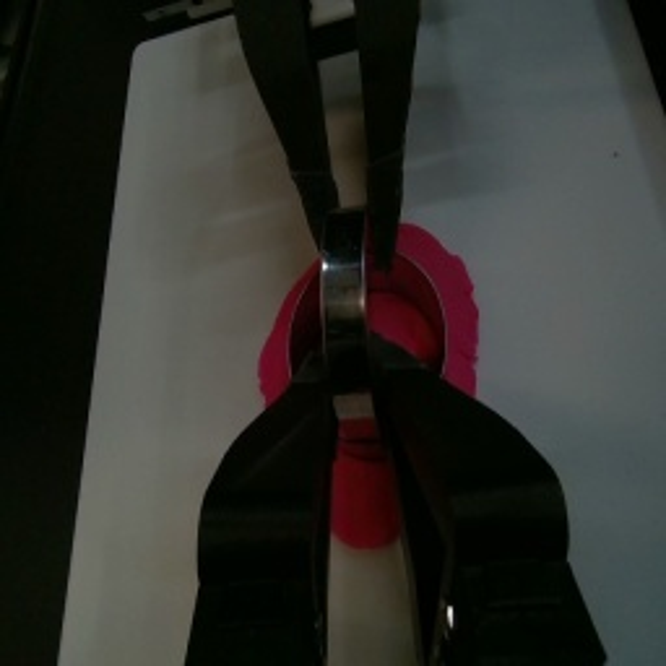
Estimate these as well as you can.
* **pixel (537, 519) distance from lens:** 7 centimeters
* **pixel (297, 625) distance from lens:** 7 centimeters
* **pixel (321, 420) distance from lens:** 10 centimeters
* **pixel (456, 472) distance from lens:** 8 centimeters
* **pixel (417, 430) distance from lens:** 9 centimeters
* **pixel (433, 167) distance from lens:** 22 centimeters
